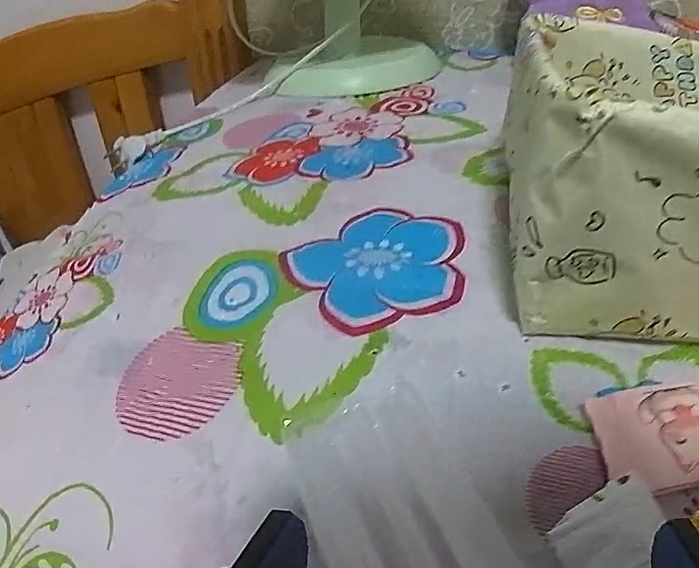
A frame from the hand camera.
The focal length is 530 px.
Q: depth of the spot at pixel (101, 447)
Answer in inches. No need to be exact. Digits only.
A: 7
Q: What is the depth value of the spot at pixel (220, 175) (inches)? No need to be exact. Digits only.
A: 14
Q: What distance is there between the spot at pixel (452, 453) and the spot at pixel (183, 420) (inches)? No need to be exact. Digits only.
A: 4
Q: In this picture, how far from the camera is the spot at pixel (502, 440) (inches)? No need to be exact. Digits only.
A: 6
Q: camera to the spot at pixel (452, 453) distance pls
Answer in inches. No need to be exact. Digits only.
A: 6
